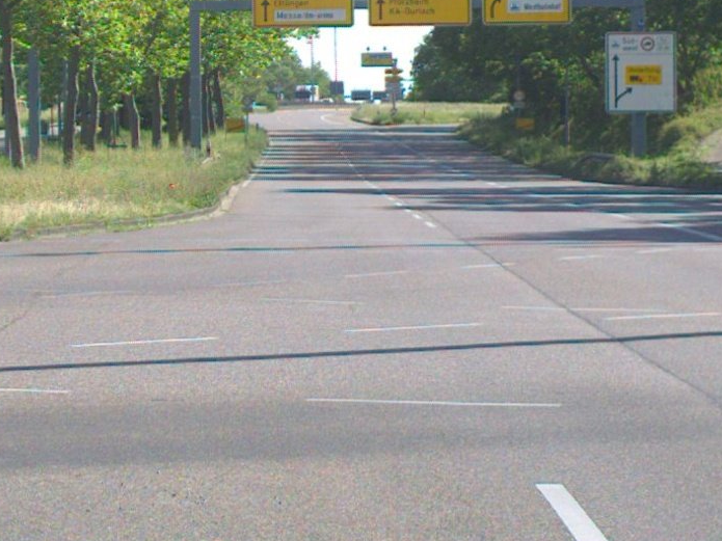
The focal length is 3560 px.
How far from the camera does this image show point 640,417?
19401 millimetres

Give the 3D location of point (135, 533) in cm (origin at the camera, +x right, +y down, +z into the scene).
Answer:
(-87, 101, 1380)

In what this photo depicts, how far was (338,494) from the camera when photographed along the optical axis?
15.2 m

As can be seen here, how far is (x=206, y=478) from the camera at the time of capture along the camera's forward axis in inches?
630

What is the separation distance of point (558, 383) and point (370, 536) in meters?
8.16

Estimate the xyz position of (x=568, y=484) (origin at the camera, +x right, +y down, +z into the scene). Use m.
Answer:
(0.92, 0.94, 15.83)

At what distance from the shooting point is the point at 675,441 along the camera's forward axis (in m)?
18.0

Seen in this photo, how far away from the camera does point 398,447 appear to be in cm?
1765

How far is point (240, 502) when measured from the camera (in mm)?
15020

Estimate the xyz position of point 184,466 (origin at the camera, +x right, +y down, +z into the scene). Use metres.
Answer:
(-0.81, 0.90, 16.46)

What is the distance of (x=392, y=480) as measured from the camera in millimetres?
15924

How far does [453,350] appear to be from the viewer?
82.5 feet

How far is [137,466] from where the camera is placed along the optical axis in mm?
16420
